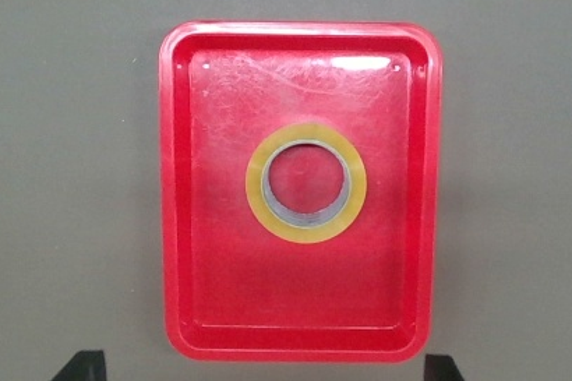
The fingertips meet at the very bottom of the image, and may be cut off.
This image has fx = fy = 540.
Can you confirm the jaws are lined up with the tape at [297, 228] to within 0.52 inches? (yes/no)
No.
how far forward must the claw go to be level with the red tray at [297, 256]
Around 15.2 inches to go.
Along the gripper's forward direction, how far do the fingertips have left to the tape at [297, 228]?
13.2 inches ahead.
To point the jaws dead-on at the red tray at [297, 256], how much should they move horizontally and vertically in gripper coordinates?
Move the gripper 0.2 inches to the right and 2.9 inches down.
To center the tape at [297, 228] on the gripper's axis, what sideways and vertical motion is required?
Aligning the claw with the tape at [297, 228] in the end effector's frame takes 0.2 inches to the right and 1.3 inches down.
